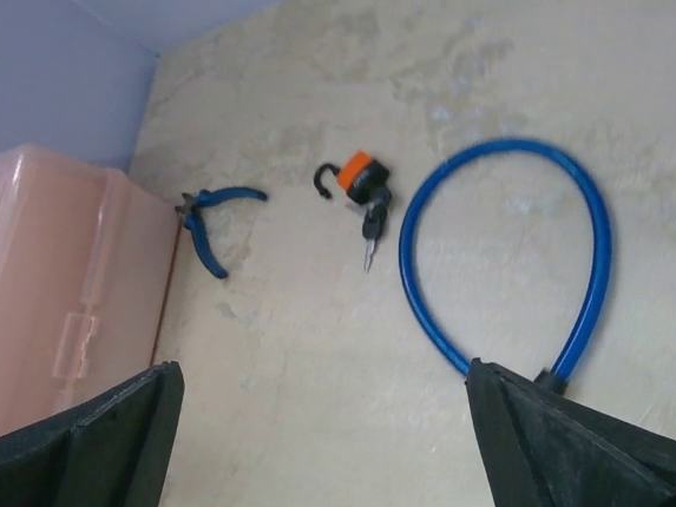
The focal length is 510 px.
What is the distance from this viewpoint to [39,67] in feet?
2.436

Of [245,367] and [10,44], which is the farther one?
[10,44]

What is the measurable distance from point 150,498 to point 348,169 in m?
0.432

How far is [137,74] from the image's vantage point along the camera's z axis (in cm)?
87.7

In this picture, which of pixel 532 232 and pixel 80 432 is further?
pixel 532 232

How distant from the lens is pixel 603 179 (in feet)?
1.306

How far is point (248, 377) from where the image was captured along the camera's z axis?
1.777ft

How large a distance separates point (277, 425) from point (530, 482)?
427mm

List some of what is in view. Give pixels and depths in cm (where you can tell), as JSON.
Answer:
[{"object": "small orange padlock", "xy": [356, 172], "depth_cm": 51.1}, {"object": "blue cable lock", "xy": [520, 145]}]

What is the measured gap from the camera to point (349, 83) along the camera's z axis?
59.1 centimetres

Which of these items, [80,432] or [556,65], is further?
[556,65]

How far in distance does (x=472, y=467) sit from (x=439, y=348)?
94mm

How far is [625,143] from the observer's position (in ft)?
1.301

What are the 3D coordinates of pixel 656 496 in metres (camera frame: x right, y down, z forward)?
(0.041, 0.032, 0.065)

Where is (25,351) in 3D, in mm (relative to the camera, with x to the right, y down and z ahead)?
(-315, 99, 504)

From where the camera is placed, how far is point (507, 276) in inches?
16.42

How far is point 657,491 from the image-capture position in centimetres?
6.5

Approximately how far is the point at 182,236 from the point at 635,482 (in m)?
0.660
